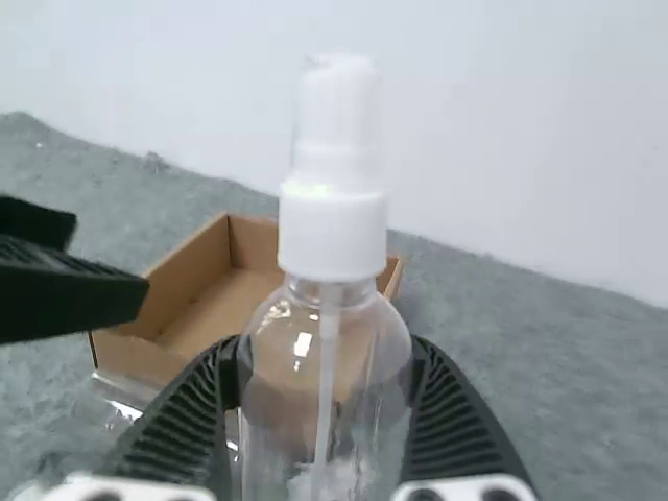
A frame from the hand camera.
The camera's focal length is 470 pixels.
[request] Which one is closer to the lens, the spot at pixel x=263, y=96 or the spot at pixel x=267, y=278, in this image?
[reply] The spot at pixel x=267, y=278
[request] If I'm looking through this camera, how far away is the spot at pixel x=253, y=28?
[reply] 466 mm
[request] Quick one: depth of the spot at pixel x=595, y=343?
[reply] 380 mm
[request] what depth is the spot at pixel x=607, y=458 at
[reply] 287 mm
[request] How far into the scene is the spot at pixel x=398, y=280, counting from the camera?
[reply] 341 mm
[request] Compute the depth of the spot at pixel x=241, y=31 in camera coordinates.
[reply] 472 mm
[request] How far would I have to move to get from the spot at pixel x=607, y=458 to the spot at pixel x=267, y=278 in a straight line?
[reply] 273 mm
